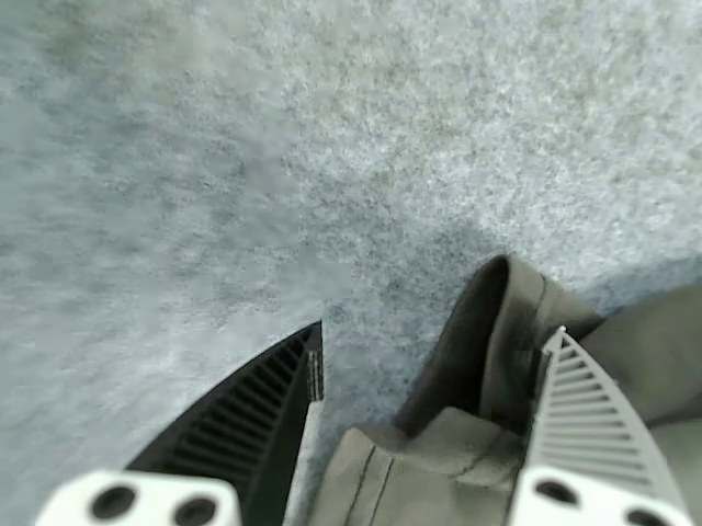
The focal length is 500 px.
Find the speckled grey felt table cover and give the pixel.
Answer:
[221,132]

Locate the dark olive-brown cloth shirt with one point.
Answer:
[494,318]

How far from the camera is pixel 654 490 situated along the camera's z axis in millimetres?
77

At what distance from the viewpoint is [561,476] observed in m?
0.076

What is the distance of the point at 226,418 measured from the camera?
94mm

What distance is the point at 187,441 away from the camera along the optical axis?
0.287 ft

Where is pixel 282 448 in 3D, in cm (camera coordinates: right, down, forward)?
(-1.2, 3.7, 9.9)

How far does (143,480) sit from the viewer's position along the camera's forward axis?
0.073 m

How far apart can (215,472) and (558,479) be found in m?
0.054

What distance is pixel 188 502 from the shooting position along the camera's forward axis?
2.80 inches

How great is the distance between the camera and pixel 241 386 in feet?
0.336

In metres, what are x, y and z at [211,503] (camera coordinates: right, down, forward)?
(-0.019, 0.035, 0.072)

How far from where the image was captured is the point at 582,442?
0.087 metres

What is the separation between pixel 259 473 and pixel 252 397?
1.9 centimetres
